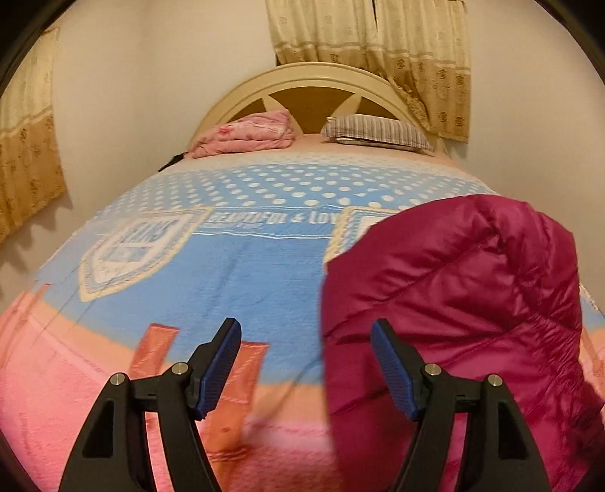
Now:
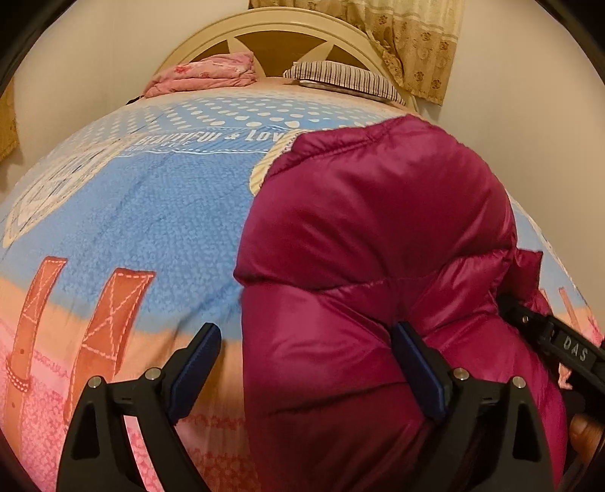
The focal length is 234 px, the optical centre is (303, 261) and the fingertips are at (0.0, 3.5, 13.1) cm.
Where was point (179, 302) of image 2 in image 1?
[293, 363]
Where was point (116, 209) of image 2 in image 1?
[217, 289]
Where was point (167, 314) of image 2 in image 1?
[285, 371]
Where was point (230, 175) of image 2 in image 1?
[308, 262]
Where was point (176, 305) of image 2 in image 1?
[291, 365]
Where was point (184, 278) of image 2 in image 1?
[293, 347]
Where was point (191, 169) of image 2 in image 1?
[274, 255]
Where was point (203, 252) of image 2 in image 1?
[303, 328]
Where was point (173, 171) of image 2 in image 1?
[258, 256]
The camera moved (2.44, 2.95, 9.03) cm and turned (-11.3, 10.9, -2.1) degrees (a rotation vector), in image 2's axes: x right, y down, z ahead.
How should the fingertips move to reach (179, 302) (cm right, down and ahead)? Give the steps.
Match in image 1: (293, 363)
Lens distortion: too large to triangulate
Estimated depth ≈ 13.3 cm
Right of the camera ≈ -8.0 cm
Down from the camera ≈ 2.6 cm
From the fingertips = (right, down, depth) - fingertips = (-8.0, 2.6, 13.3) - (0.0, 3.5, 13.1) = (-8.0, -0.9, 0.2) cm
Between the fingers? no
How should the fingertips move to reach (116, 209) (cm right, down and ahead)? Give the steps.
Match in image 1: (217, 289)
Lens distortion: too large to triangulate
Estimated depth ≈ 18.3 cm
Right of the camera ≈ -19.9 cm
Down from the camera ≈ -5.5 cm
From the fingertips = (right, down, depth) - fingertips = (-19.9, -5.5, 18.3) - (0.0, 3.5, 13.1) = (-19.9, -9.0, 5.2) cm
Between the fingers? no
